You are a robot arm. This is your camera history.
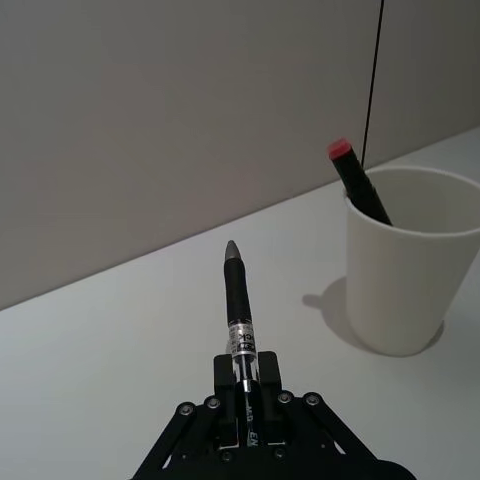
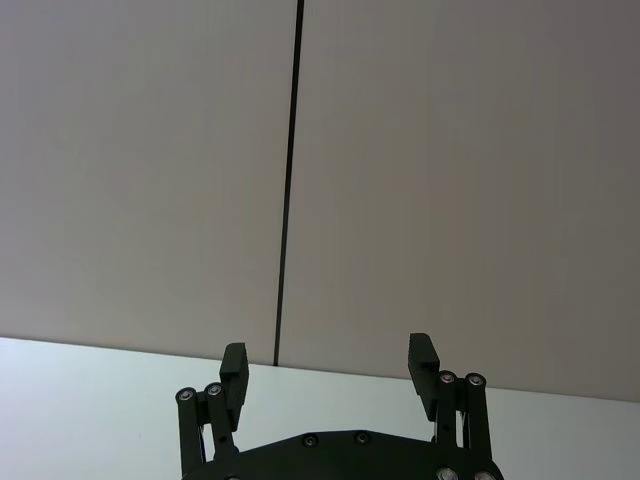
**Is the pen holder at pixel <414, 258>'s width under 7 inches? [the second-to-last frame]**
yes

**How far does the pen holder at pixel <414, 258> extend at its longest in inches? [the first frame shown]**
~4.9 inches

